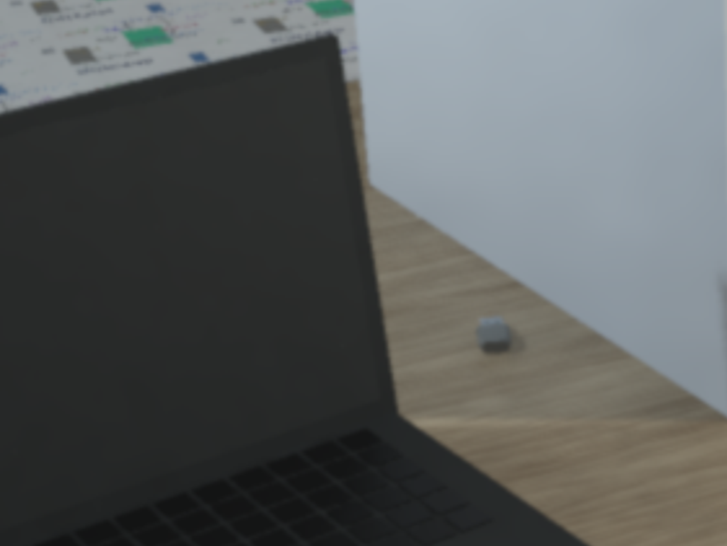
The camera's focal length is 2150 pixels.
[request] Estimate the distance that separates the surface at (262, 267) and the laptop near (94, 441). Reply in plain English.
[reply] approx 10.9 cm
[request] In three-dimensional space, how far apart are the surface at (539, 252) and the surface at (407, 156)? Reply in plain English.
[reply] 15.8 cm or so.
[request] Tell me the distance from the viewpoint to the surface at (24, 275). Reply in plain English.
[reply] The depth is 95.4 cm.
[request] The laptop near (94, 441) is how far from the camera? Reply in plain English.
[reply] Approximately 98.3 cm.
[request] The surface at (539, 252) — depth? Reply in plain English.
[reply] Estimated at 118.5 cm.
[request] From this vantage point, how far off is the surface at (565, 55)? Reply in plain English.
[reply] 110.3 cm.
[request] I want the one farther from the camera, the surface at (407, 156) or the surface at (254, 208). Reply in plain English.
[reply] Probably the surface at (407, 156).
